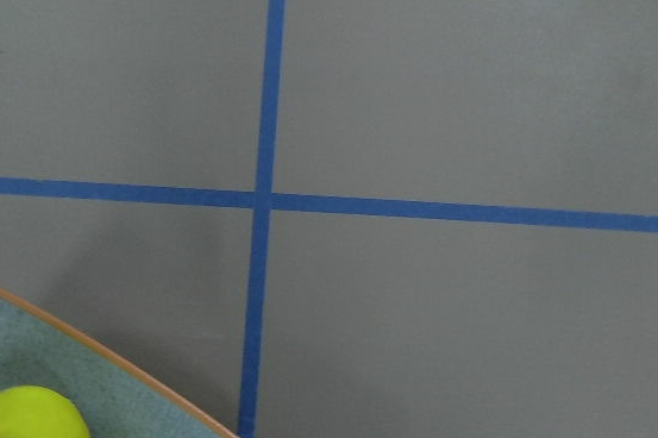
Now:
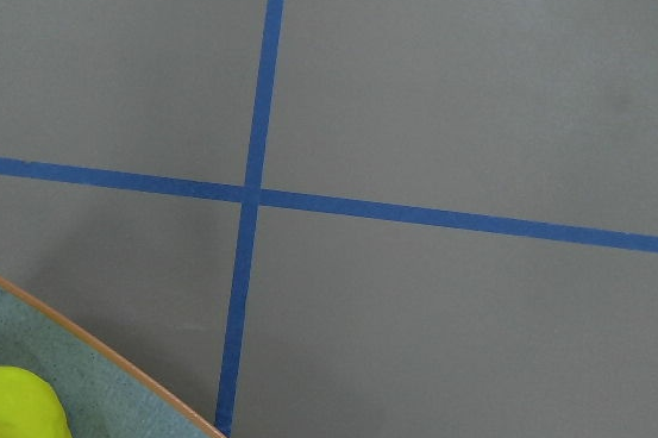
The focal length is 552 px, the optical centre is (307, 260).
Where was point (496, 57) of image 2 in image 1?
[503, 45]
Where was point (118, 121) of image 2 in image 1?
[125, 134]
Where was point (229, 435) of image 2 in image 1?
out of view
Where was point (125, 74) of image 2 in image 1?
[129, 86]
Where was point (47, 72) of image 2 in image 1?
[52, 89]
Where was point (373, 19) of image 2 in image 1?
[374, 14]
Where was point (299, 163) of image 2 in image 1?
[308, 165]
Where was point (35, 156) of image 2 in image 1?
[45, 174]
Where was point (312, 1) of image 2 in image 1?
[312, 1]
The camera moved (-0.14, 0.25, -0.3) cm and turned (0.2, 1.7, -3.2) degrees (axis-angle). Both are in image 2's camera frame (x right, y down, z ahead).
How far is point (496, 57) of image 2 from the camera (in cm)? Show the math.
Same point in image 1: (503, 45)
Lens distortion: small
Corrected for the turn = (503, 45) rotated by (-0.2, -1.7, 3.2) degrees = (496, 60)
Shift in y = 60 - 57 = 3 px, too small to triangulate
Depth ~ 34.8 cm
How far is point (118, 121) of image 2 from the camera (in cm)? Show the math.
Same point in image 1: (125, 134)
Lens distortion: small
Corrected for the turn = (125, 134) rotated by (-0.2, -1.7, 3.2) degrees = (114, 124)
Shift in x = 114 - 118 = -4 px, too small to triangulate
Depth ~ 33.4 cm
